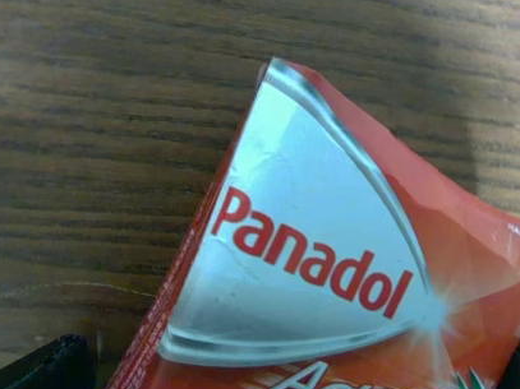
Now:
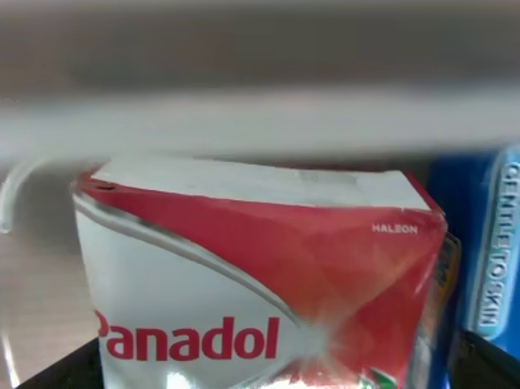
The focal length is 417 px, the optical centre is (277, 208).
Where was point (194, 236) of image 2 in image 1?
moved
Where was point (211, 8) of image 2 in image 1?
out of view
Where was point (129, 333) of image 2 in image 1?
moved
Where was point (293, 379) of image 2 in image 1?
moved
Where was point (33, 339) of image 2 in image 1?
out of view
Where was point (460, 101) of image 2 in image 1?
out of view
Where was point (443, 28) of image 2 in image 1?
out of view
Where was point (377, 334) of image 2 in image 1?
moved
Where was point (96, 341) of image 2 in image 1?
on the gripper
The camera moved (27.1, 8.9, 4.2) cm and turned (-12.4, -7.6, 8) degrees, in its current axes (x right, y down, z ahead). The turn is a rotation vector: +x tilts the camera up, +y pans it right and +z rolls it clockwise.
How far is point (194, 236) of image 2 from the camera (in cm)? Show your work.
Same point in image 1: it moved, so can't triangulate
Estimated depth ≈ 7.1 cm
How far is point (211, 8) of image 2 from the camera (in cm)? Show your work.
Same point in image 1: out of view, so can't triangulate
Estimated depth ≈ 10.3 cm
